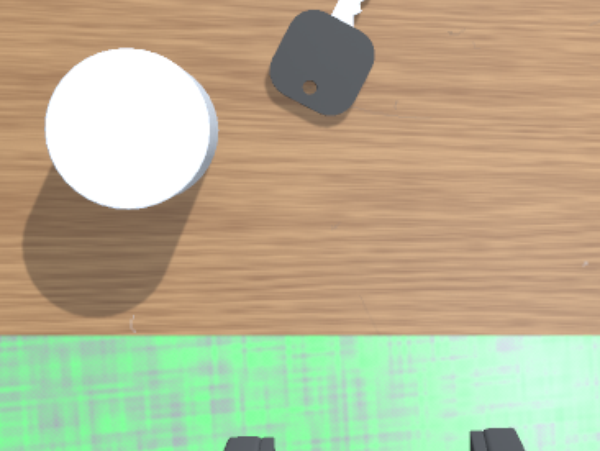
Q1. Which object, the point at 248,259 or the cylinder at 130,128, has more distance to the camera?
[1] the cylinder at 130,128
[2] the point at 248,259
A1. 2

Q2. Does the point at 456,389 sit beyond the 20 cm mark from the camera?
[1] No
[2] Yes
A2. 2

Q3. How far back from the lens is the key at 328,48?
[1] 24.4 cm
[2] 44.9 cm
[3] 13.2 cm
A3. 1

Q4. How far off is the point at 386,399 from whoever took this picture?
[1] 5.6 cm
[2] 12.0 cm
[3] 55.0 cm
[4] 25.7 cm
A4. 4

Q5. Camera distance of the point at 390,348?
[1] 25.6 cm
[2] 17.4 cm
A5. 1

